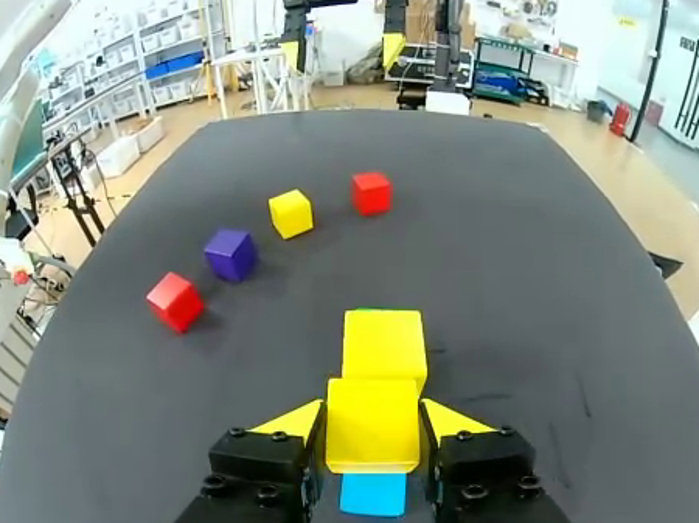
- Using top-left origin pixel coordinates, which of the small purple cube @ (230, 253) or the carried yellow cube @ (382, 339) has the maximum vertical coordinate?
= the carried yellow cube
- Which edge of the photo, left or right, is the small purple cube @ (230, 253) nearer to?
= left
- Suppose I rotate this shot 90° clockwise to make it portrait. Will the red cube @ (176, 303) sit lower or higher in the frame than the carried yellow cube @ (382, 339)?
= higher
- Seen from the camera, which direction should I sweep my arm to get from the small purple cube @ (230, 253) over to the carried yellow cube @ (382, 339): left or right?
= right
- If a robot cleared objects in order of distance from the camera, farthest first, would the carried yellow cube @ (382, 339) be cleared before the red cube @ (176, 303)?
= no
- At a constant speed, which of the red cube @ (176, 303) or the carried yellow cube @ (382, 339) would the camera reach later if heading straight for it?
= the red cube
